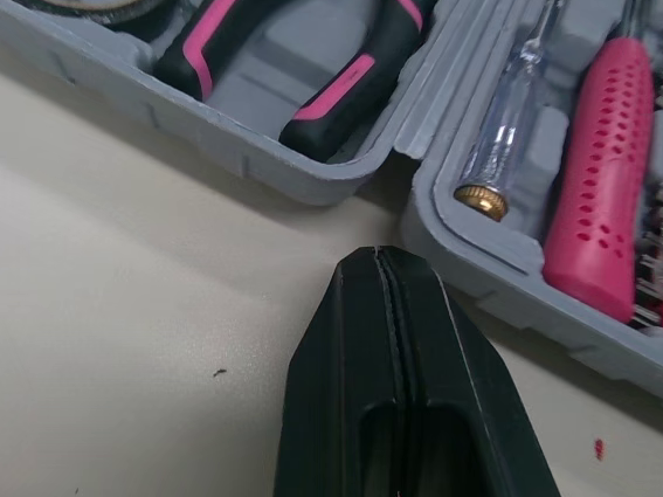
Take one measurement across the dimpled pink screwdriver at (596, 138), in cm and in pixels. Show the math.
Real span ≈ 2.2 cm
Edge pixels: (568, 136), (650, 144)
Apparent span = sqrt((650 - 568)^2 + (144 - 136)^2) = 82 px
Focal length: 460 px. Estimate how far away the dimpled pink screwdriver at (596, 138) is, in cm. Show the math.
Depth = focal length * real span / apparent span = 460 * 2.2 / 82 = 12.3 cm
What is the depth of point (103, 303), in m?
0.094
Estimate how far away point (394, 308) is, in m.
0.070
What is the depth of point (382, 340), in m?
0.063
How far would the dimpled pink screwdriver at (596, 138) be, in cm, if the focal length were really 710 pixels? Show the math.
Depth = focal length * real span / apparent span = 710 * 2.2 / 82 = 19.0 cm
